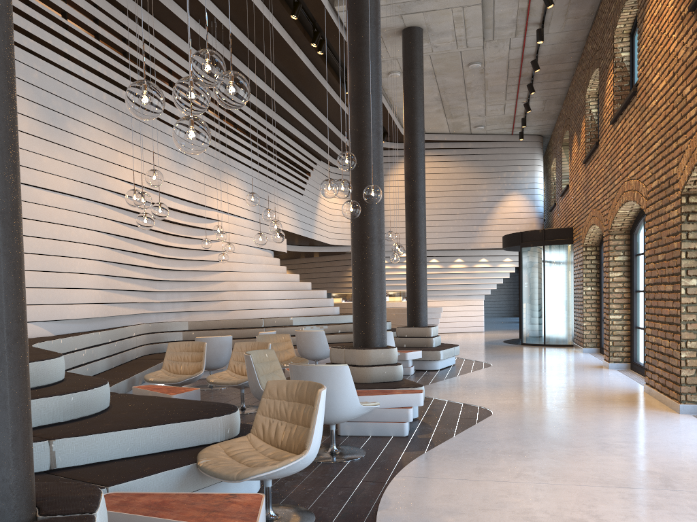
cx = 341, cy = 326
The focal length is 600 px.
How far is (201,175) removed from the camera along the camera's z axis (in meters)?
10.1

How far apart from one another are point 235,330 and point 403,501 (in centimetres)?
783

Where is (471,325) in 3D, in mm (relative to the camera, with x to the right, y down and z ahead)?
(4394, -21, 20311)

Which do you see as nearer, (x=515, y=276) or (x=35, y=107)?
(x=35, y=107)

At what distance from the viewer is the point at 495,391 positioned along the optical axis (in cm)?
780

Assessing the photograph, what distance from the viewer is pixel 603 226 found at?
10159 millimetres

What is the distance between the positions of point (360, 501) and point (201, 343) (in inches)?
164

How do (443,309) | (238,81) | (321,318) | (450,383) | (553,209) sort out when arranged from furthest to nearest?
(443,309) > (553,209) > (321,318) > (450,383) > (238,81)

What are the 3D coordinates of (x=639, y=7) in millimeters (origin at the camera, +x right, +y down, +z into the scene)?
(3745, -4011, 7543)

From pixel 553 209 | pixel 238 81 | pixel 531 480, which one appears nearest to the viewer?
pixel 238 81

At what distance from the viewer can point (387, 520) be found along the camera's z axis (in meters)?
3.35

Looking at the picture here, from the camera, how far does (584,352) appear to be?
12.5 metres

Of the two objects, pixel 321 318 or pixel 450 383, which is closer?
pixel 450 383

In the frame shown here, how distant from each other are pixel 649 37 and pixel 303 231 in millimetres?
9611

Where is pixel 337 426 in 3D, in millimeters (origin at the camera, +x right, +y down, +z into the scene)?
(-33, 923, 5493)

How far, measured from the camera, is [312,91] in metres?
13.0

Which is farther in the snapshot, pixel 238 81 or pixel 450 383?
pixel 450 383

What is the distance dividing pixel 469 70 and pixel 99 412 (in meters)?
11.8

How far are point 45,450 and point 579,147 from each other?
1245cm

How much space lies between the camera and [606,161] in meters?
9.80

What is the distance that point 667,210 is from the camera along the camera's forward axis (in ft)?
21.2

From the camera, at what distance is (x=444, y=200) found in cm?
1855

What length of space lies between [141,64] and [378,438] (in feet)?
21.7
